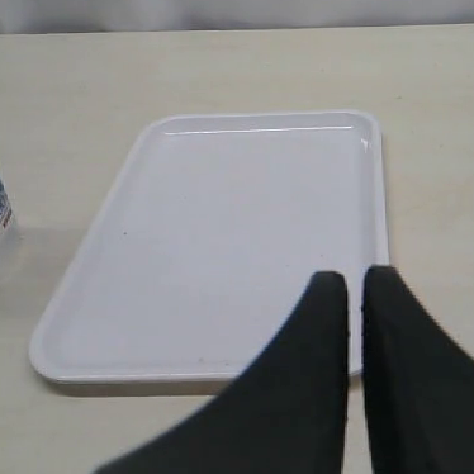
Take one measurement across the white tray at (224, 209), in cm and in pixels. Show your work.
Physical size ≈ 19.5 cm
Opposite edges: (77, 251), (386, 243)
Apparent size = √((386 − 77)² + (251 − 243)²) = 309 px
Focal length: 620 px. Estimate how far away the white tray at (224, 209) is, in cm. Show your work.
Depth = focal length × physical size / apparent size = 620 × 19.5 / 309 = 39.1 cm
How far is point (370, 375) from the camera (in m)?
0.10
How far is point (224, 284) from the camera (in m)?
0.38
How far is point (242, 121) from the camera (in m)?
0.52
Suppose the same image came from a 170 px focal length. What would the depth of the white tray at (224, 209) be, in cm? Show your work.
Depth = focal length × physical size / apparent size = 170 × 19.5 / 309 = 10.7 cm
